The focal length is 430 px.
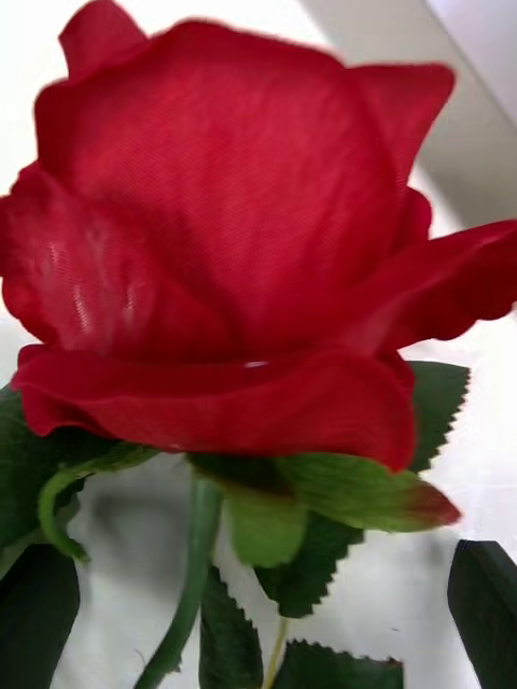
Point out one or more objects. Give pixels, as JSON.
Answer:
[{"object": "deep-red artificial rose bloom", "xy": [238, 238]}]

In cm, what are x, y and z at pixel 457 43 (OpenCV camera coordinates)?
(5.0, -7.4, 10.2)

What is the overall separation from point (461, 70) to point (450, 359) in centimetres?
7.1

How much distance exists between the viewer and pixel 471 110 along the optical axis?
0.341 feet

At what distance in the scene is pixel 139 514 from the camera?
0.363 ft

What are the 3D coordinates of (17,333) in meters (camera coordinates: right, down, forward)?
(-0.061, -0.003, 0.109)

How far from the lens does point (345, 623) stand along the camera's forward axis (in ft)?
0.359

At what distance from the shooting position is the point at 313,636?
0.360 feet

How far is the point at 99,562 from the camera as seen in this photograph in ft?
0.366

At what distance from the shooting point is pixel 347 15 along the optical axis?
10.5 centimetres

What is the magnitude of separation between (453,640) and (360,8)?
0.536 ft

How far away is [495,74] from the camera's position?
0.338ft

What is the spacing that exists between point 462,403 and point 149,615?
98 millimetres

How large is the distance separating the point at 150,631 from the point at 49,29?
16.0cm

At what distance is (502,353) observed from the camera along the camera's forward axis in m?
0.107
